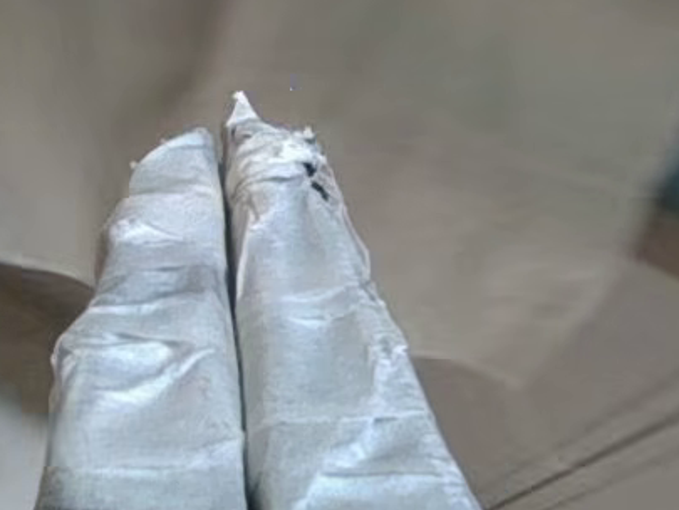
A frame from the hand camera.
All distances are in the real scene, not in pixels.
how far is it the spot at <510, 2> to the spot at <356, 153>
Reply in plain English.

roughly 78 mm

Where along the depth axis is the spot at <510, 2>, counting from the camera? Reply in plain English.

Depth: 330 mm.

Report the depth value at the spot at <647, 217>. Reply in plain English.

379 mm, roughly.

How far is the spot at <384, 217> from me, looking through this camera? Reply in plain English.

I'd estimate 399 mm.

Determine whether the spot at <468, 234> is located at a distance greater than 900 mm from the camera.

no

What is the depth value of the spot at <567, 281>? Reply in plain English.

Somewhere near 395 mm.

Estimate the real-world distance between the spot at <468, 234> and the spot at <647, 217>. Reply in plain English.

Close to 58 mm.

